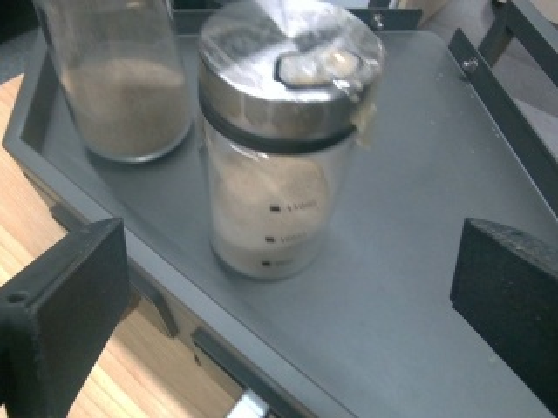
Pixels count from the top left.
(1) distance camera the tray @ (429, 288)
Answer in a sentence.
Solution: As far as I can tell, the tray @ (429, 288) is 0.179 meters from the camera.
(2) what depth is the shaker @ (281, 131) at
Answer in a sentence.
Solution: From the viewpoint of this photo, the shaker @ (281, 131) is 0.103 meters away.
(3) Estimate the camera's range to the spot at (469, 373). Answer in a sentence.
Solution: The distance from the camera to the spot at (469, 373) comes out to 0.159 meters.
